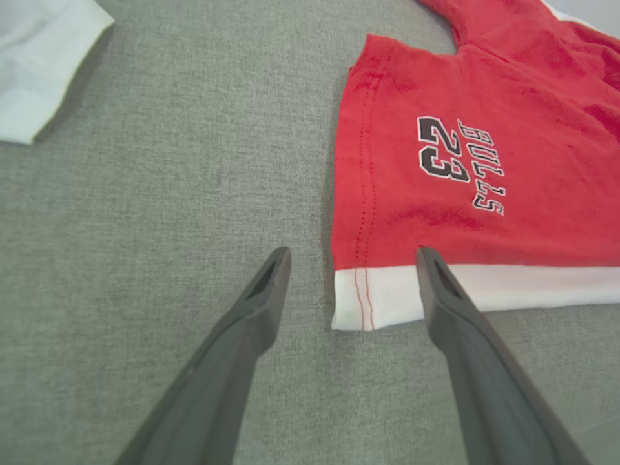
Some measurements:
Depth check: is the spot at pixel (x=362, y=84) in front of the spot at pixel (x=341, y=358) from the camera's point of view? Reply YES or NO. -> NO
Which is more close to camera, the spot at pixel (x=246, y=324) or the spot at pixel (x=348, y=232)? -> the spot at pixel (x=246, y=324)
The spot at pixel (x=538, y=171) is how far from the camera? (in mm) -> approximately 177 mm
depth of the spot at pixel (x=261, y=258)
(in mm) -> approximately 128 mm
If I'm looking through this camera, how far away is the spot at pixel (x=128, y=98)? (in mm) -> approximately 137 mm
